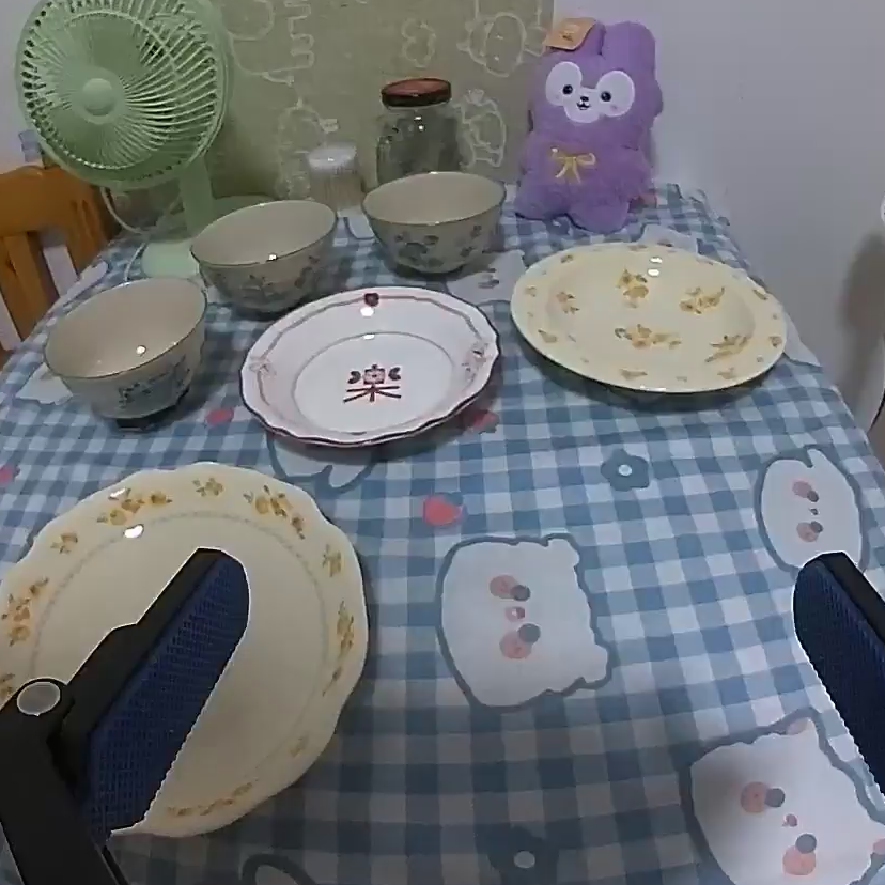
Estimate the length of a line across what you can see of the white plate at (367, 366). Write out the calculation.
Actual span ≈ 17.5 cm
Edges: (242, 388), (497, 343)
Span in the image = √((497 − 242)² + (388 − 343)²) = 259 px
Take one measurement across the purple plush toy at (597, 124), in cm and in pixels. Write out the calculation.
Actual span ≈ 11.8 cm
Edges: (532, 115), (648, 131)
Span in the image = √((648 − 532)² + (131 − 115)²) = 117 px
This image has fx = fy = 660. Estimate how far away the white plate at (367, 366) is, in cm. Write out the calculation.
Distance = focal length × actual span / span in the image = 660 × 17.5 / 259 = 44.6 cm
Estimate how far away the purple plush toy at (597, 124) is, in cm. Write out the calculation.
Distance = focal length × actual span / span in the image = 660 × 11.8 / 117 = 66.6 cm
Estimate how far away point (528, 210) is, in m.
0.674
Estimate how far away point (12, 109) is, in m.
0.611
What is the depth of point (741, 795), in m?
0.231
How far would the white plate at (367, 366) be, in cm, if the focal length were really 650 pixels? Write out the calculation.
Distance = focal length × actual span / span in the image = 650 × 17.5 / 259 = 43.9 cm
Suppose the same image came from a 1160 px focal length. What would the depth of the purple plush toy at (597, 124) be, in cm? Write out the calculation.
Distance = focal length × actual span / span in the image = 1160 × 11.8 / 117 = 117.0 cm
